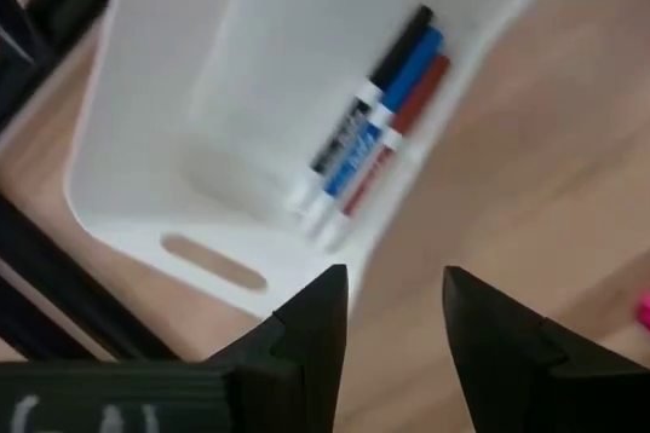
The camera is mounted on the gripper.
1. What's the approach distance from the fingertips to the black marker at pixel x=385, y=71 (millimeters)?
127 millimeters
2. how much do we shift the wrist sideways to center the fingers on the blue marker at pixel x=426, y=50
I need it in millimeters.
right 21 millimeters
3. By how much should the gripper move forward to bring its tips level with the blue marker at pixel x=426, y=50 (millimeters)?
126 millimeters
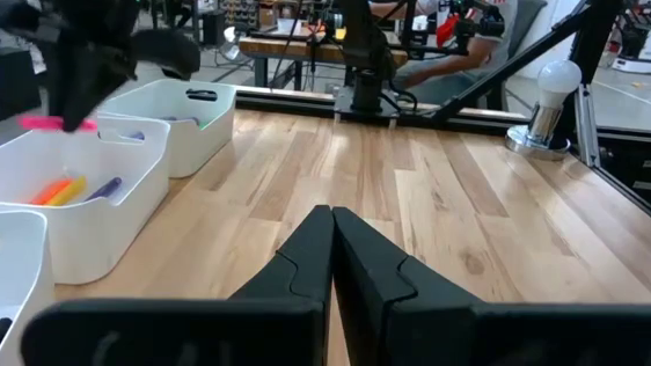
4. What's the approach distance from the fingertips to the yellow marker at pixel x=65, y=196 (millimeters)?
279 millimeters
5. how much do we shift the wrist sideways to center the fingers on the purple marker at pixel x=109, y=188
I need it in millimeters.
left 241 millimeters
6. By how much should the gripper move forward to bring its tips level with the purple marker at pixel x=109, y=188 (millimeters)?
306 millimeters
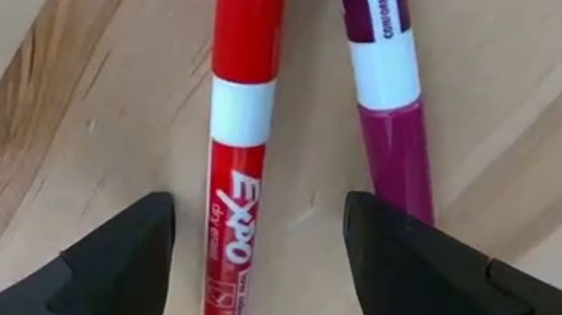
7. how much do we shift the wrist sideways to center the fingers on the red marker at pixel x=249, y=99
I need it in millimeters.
left 5 millimeters
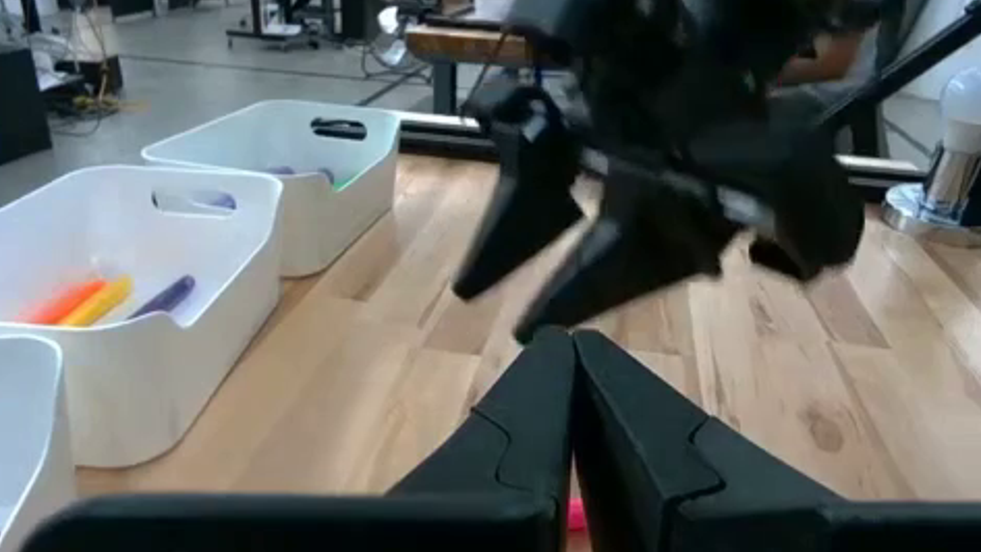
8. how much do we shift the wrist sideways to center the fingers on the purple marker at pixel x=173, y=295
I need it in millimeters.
left 241 millimeters
